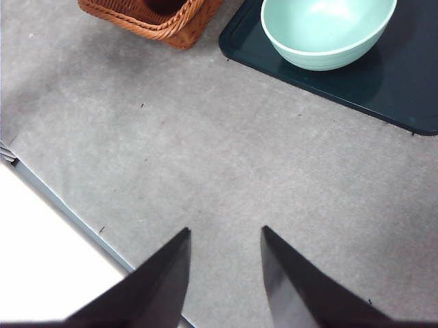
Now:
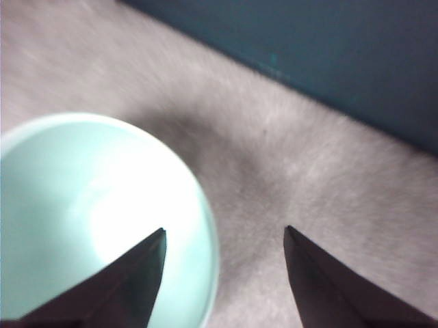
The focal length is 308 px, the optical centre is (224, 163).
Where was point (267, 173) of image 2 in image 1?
[300, 135]
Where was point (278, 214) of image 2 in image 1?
[306, 156]
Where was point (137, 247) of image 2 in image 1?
on the gripper
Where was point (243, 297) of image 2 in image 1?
[282, 201]
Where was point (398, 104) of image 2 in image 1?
[377, 97]
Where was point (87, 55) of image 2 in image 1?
[207, 78]
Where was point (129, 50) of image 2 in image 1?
[229, 75]
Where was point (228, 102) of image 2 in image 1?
[281, 98]
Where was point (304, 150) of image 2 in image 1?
[322, 122]
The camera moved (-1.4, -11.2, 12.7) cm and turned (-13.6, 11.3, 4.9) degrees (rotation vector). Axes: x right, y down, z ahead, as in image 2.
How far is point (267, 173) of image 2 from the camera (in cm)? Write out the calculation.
Same point in image 1: (300, 135)
Lens distortion: small
Corrected for the turn = (300, 135) rotated by (13.6, -11.3, -4.9) degrees = (234, 56)
Shift in y = 56 - 173 = -117 px
Pixels from centre = 56 - 163 = -107 px
Depth = (focal length * move down - pixels from centre * move ahead) / shift = (308 * (-11.2) - (-107) * 12.7) / (-117) = (-3449.6 - (-1358.9)) / (-117) = -2090.7 / (-117) = 17.9 cm
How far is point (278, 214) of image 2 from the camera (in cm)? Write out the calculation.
Same point in image 1: (306, 156)
Lens distortion: small
Corrected for the turn = (306, 156) rotated by (13.6, -11.3, -4.9) degrees = (241, 78)
Shift in y = 78 - 214 = -136 px
Pixels from centre = 78 - 163 = -85 px
Depth = (focal length * move down - pixels from centre * move ahead) / shift = (308 * (-11.2) - (-85) * 12.7) / (-136) = (-3449.6 - (-1079.5)) / (-136) = -2370.1 / (-136) = 17.4 cm
